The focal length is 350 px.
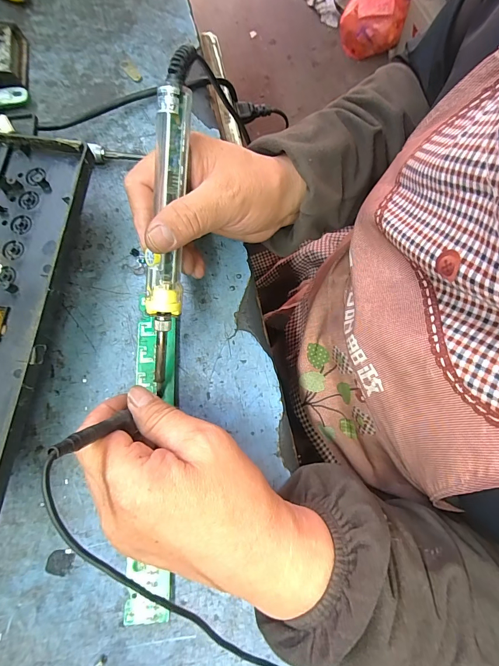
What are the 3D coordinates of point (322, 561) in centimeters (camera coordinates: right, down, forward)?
(4.1, 12.8, 20.0)

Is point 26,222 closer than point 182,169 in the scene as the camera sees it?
No

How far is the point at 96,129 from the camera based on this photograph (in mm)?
345

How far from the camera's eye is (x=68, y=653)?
0.260 metres

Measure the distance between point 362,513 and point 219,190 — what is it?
22.0cm

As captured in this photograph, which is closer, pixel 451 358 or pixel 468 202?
pixel 468 202

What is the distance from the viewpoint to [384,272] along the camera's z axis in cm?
26.4

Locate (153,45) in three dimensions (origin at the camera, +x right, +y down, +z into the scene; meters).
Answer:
(-0.100, -0.304, 0.362)

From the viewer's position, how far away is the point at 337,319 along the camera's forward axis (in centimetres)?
33.8

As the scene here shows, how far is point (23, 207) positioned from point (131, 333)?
0.413 feet

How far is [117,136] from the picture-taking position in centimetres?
34.3

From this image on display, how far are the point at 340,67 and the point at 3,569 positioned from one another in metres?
1.695

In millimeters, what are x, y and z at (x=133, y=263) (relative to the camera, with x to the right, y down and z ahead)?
(-103, -63, 314)

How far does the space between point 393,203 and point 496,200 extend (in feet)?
0.318

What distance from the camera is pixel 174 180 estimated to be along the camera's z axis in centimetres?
23.0

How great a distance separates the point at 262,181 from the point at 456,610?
299mm

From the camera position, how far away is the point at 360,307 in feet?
0.888

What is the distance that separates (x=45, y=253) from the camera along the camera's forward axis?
26.4 centimetres

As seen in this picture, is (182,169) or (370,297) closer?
(182,169)

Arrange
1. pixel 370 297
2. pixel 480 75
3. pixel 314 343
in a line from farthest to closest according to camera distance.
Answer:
pixel 314 343
pixel 370 297
pixel 480 75

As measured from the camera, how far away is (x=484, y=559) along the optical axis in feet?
0.778

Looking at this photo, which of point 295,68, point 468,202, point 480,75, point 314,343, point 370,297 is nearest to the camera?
point 468,202

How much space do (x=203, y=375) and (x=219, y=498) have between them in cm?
11.8
